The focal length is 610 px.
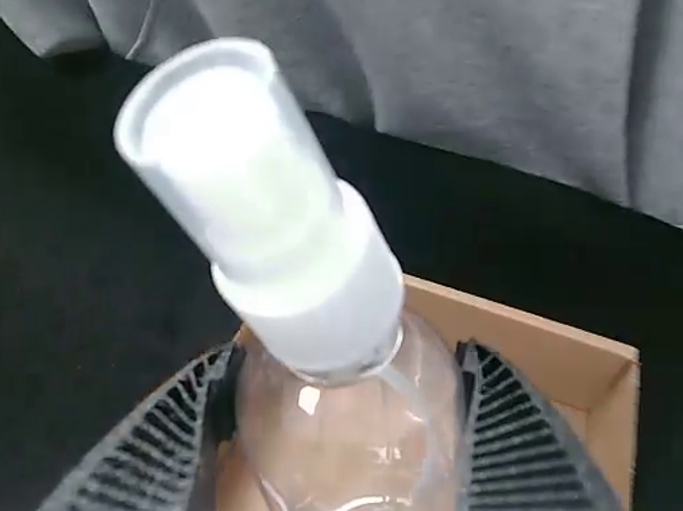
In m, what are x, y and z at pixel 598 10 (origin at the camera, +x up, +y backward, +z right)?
(0.113, -0.287, 0.118)

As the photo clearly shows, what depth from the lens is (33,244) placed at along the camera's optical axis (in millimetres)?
350

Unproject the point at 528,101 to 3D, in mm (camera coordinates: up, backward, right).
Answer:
(85, -342, 103)

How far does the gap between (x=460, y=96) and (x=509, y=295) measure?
118mm

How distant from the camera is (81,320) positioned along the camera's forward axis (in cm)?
32.0

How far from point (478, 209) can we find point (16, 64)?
35.5cm

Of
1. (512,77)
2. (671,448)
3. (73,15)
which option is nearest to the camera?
(671,448)

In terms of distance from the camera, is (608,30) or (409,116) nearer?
(608,30)

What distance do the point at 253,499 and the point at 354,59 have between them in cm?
25.2

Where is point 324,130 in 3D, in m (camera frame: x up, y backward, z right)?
(0.083, -0.404, -0.011)

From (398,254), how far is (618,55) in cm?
14.6

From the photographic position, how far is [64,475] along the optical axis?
27.2cm

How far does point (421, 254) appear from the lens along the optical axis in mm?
343

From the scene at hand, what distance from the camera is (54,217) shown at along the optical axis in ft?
1.190

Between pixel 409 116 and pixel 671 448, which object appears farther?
pixel 409 116

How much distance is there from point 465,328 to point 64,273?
0.723 ft

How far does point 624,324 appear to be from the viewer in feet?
1.036

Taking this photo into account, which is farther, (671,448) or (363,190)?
(363,190)

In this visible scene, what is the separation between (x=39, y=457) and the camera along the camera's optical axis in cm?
27.7

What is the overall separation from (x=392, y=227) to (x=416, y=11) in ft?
0.381

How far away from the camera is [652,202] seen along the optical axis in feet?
1.190

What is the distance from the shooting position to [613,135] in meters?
0.340

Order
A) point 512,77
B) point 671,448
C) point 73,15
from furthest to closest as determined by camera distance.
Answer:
point 73,15 → point 512,77 → point 671,448
